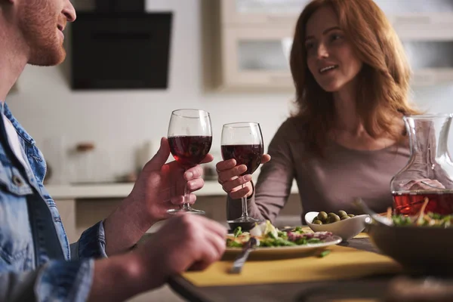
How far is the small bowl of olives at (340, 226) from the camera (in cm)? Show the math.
Endpoints: (306, 223), (365, 226)
True size ~ 12.6 cm
Size in the image = sqrt((365 - 306)**2 + (226 - 223)**2) = 59 px
Focal length ~ 560 px
Depth = focal length * true size / size in the image = 560 * 12.6 / 59 = 119.6 cm
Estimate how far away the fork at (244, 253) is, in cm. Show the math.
Endpoints: (256, 237), (232, 273)
True size ~ 6.9 cm
Size in the image = sqrt((256 - 232)**2 + (273 - 237)**2) = 43 px
Depth = focal length * true size / size in the image = 560 * 6.9 / 43 = 89.9 cm
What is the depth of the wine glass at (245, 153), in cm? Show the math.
Endpoints: (242, 122), (242, 223)
True size ~ 26.1 cm
Size in the image = 223 - 122 = 101 px
Depth = focal length * true size / size in the image = 560 * 26.1 / 101 = 144.7 cm
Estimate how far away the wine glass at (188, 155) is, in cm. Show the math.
Endpoints: (189, 108), (189, 212)
True size ~ 26.0 cm
Size in the image = 212 - 108 = 104 px
Depth = focal length * true size / size in the image = 560 * 26.0 / 104 = 140.0 cm
